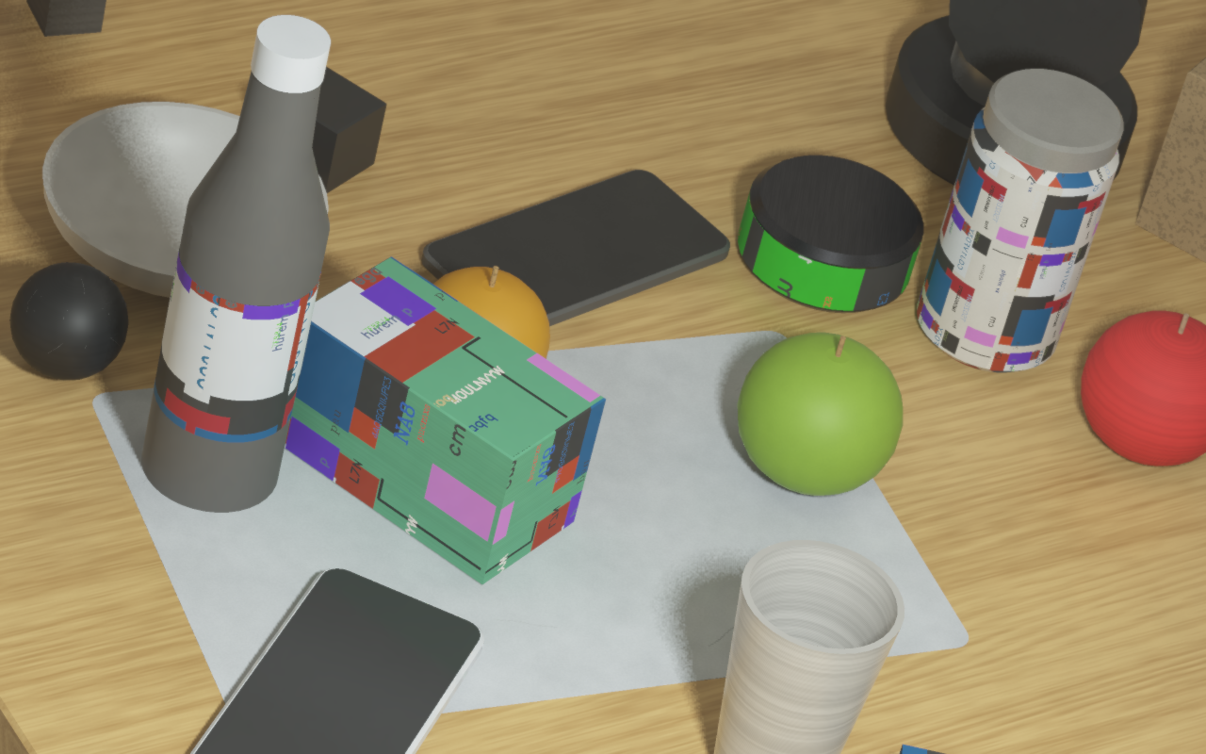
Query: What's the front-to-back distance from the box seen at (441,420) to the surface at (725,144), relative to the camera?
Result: Around 0.32 metres.
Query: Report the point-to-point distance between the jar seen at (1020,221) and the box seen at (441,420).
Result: Around 0.32 metres.
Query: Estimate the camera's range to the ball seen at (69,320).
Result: Around 2.00 metres.
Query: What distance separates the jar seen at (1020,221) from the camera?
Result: Around 2.11 metres.
